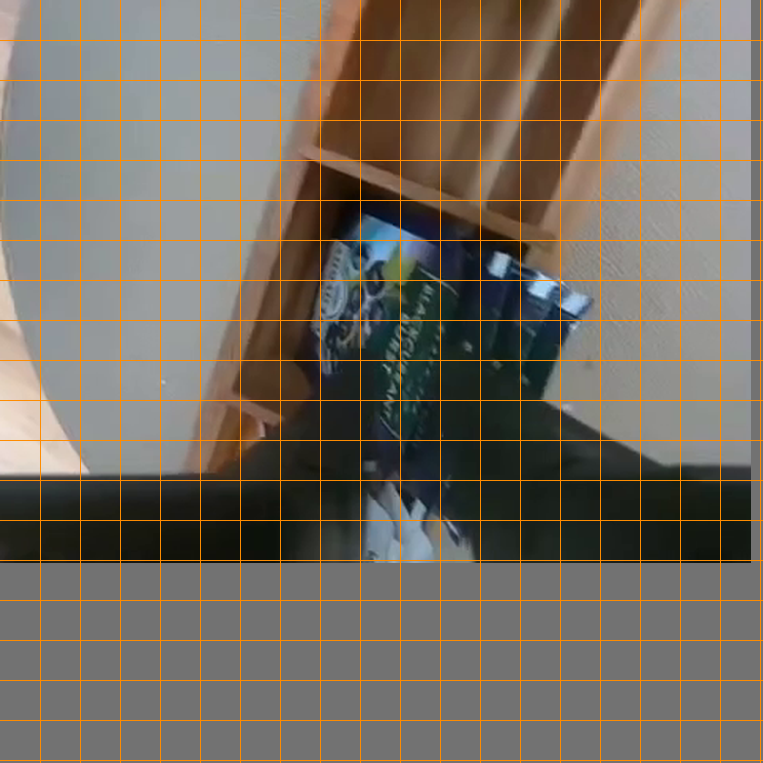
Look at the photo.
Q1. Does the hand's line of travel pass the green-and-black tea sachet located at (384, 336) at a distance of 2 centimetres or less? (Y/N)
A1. Y

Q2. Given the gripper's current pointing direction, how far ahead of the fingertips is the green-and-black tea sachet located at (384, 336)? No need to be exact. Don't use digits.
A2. Three centimetres

